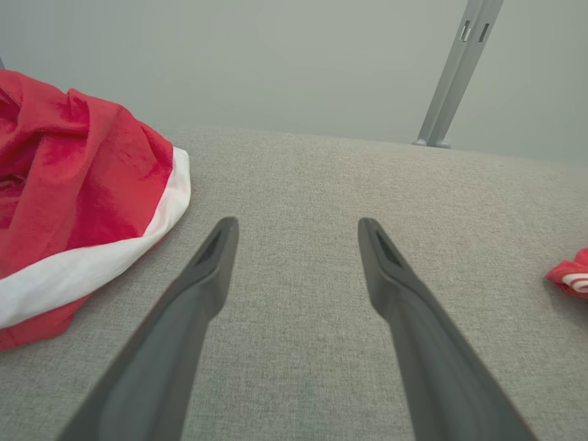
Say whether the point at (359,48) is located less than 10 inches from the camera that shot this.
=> Nope.
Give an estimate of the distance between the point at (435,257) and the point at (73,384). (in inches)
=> 9.8 inches.
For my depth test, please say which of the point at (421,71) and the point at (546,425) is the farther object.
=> The point at (421,71).
